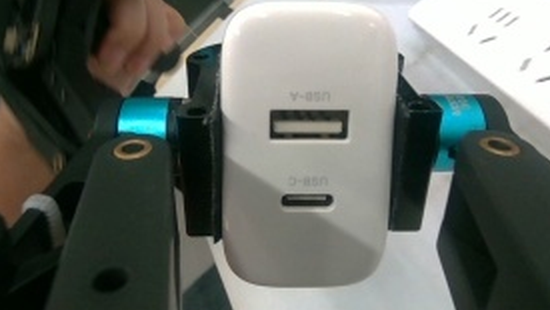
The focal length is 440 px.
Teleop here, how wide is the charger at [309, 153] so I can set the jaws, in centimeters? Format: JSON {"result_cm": 3.3}
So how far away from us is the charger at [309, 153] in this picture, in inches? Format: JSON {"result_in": 3.4}
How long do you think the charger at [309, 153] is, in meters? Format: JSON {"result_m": 0.059}
